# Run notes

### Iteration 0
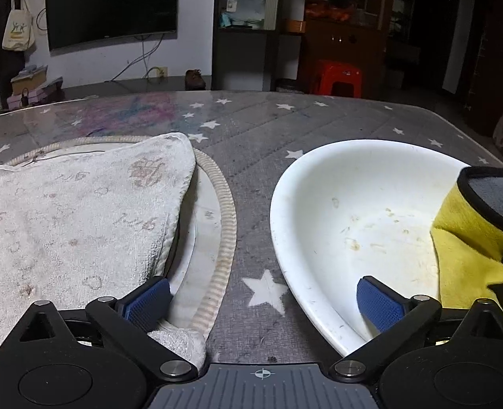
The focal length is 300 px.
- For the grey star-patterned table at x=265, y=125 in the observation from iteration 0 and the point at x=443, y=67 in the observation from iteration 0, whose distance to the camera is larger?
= point at x=443, y=67 in the observation from iteration 0
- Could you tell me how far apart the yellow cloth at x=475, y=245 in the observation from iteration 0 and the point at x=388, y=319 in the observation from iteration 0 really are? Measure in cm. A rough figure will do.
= 11

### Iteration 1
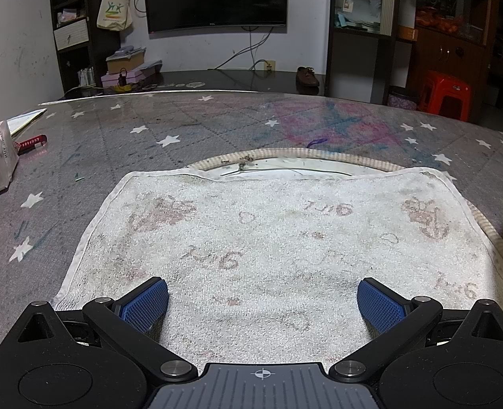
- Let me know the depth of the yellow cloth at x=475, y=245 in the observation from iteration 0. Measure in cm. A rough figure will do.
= 16
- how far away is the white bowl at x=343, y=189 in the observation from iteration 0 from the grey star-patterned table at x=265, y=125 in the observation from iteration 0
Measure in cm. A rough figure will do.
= 17
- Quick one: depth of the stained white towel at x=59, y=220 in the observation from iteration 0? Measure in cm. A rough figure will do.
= 20
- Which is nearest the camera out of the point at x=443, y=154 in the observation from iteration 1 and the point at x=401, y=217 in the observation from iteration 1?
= point at x=401, y=217 in the observation from iteration 1
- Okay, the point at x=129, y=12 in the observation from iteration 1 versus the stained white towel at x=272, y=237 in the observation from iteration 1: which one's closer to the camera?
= stained white towel at x=272, y=237 in the observation from iteration 1
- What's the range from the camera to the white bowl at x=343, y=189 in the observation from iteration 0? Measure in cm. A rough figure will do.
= 21
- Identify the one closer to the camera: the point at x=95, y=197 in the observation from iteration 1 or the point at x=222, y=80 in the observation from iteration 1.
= point at x=95, y=197 in the observation from iteration 1
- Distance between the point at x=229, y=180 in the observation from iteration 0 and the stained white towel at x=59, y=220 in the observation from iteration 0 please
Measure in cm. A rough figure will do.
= 15
